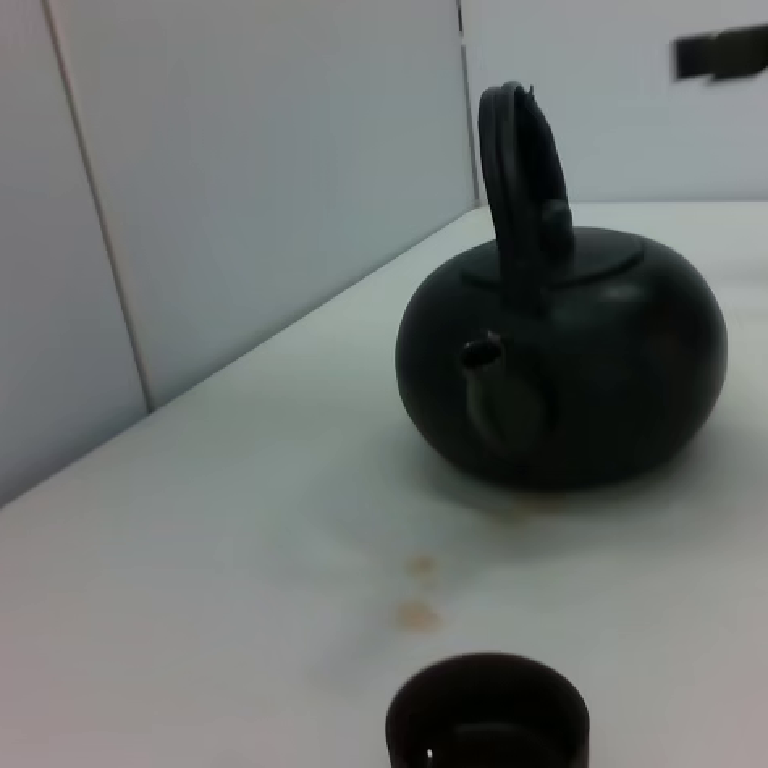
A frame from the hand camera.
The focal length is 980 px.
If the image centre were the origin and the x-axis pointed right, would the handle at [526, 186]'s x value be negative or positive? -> positive
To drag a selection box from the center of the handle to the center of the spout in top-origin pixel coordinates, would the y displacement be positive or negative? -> positive
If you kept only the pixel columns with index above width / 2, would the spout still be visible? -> yes
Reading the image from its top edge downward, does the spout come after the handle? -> yes
